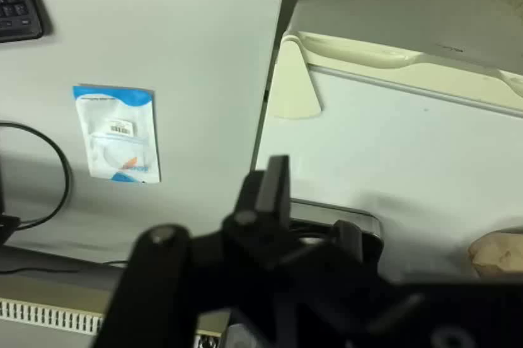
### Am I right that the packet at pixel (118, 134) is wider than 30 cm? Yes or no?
No

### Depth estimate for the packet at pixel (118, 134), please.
About 756 mm

